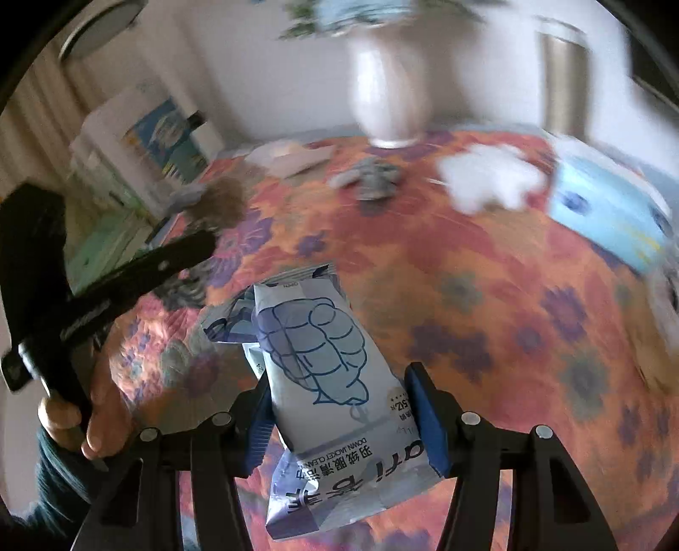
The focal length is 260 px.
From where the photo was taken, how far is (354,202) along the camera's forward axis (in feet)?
0.80

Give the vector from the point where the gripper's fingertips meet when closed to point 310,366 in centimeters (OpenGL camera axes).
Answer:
(-1.3, 1.2, 3.3)

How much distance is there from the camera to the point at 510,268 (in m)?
0.16

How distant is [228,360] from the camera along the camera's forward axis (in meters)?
0.19

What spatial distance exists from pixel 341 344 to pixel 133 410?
249mm

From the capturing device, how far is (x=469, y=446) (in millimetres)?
61

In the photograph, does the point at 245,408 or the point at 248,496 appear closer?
the point at 245,408

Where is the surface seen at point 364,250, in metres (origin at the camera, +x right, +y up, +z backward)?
(0.017, 0.039, -0.204)

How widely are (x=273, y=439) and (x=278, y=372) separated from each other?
81 mm

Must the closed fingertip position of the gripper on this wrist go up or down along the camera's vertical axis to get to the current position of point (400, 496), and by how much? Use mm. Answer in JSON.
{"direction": "down", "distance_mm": 39}

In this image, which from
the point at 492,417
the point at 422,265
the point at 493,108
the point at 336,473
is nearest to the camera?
the point at 336,473

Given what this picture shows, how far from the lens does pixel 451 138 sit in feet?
0.86

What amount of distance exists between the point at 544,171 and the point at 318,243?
0.26 metres

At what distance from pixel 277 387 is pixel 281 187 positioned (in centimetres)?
27.9

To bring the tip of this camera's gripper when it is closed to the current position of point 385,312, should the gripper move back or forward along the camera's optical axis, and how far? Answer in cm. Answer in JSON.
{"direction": "forward", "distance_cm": 4.1}

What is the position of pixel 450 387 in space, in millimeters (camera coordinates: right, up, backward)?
(61, -49, -133)

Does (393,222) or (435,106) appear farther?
(435,106)

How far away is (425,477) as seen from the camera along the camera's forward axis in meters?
0.08

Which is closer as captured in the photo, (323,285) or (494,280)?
(323,285)

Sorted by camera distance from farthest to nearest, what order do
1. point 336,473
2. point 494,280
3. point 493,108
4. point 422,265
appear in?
1. point 493,108
2. point 422,265
3. point 494,280
4. point 336,473

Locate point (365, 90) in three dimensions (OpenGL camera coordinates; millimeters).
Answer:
(26, 238, -226)

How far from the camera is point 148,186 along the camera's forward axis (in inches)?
14.93

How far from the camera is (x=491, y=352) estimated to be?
0.443 feet

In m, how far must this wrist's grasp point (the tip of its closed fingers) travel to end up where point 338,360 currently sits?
0.03

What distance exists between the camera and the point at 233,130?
0.43 meters

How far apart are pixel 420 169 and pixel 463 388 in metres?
0.22

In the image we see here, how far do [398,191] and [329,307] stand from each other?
17.0cm
